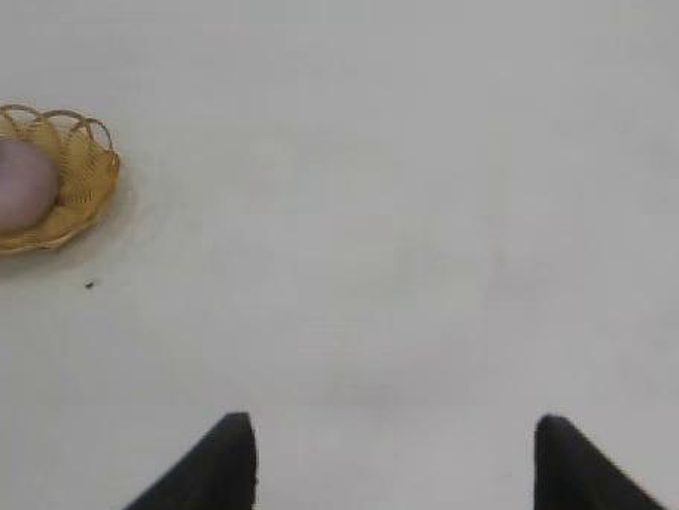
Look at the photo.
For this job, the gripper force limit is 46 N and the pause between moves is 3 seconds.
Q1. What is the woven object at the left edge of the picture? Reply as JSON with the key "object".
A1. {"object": "basket"}

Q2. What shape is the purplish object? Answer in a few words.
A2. Rounded, like a ball

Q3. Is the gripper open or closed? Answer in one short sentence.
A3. The gripper is open.

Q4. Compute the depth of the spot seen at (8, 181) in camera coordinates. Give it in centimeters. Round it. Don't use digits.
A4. Fifty-one centimetres

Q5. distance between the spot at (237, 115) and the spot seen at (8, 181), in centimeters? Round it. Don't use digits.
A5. Seventeen centimetres

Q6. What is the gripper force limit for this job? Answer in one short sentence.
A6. The gripper force limit is 46 N.

